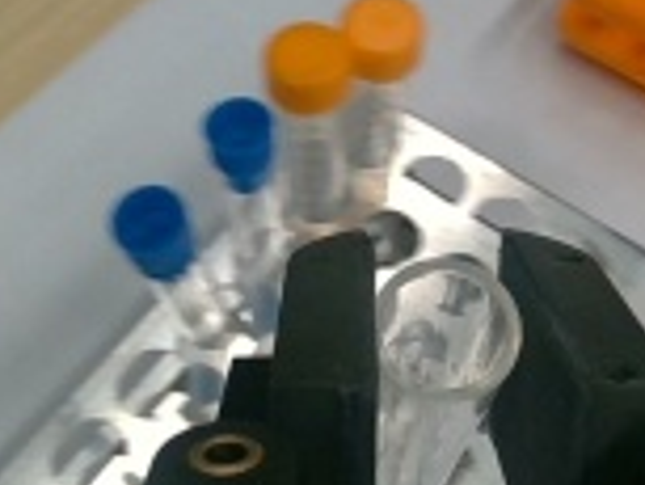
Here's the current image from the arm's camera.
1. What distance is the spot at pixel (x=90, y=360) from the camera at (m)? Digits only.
0.31
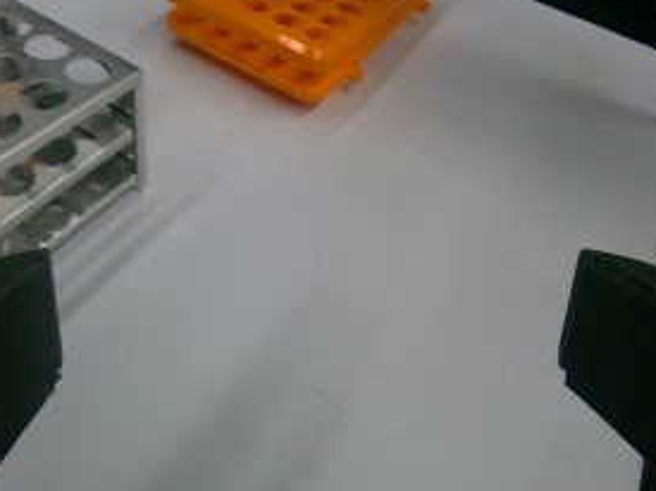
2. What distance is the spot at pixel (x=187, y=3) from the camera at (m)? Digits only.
0.31
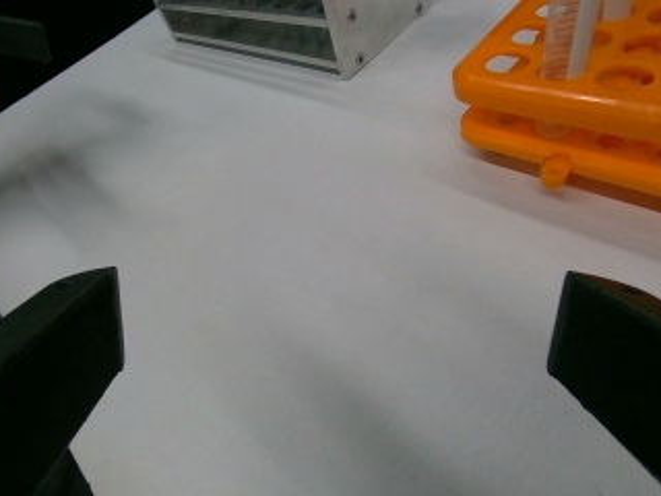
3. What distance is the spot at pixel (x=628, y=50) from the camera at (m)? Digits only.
0.19
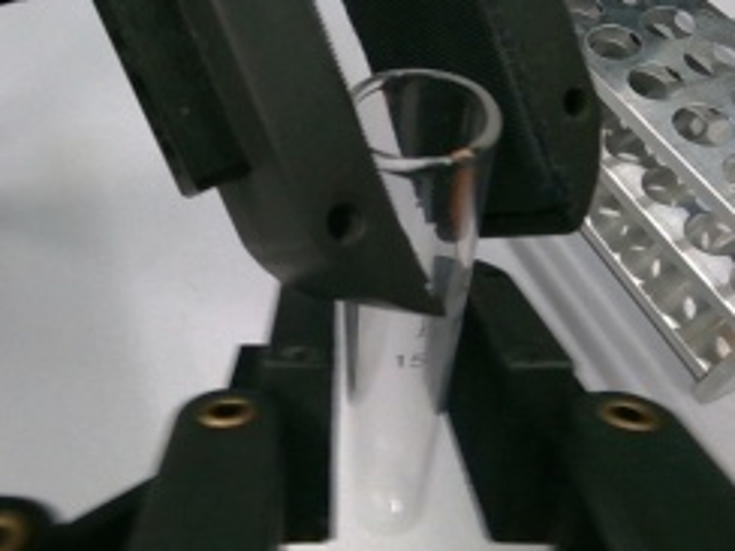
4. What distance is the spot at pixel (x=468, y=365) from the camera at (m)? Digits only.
0.09
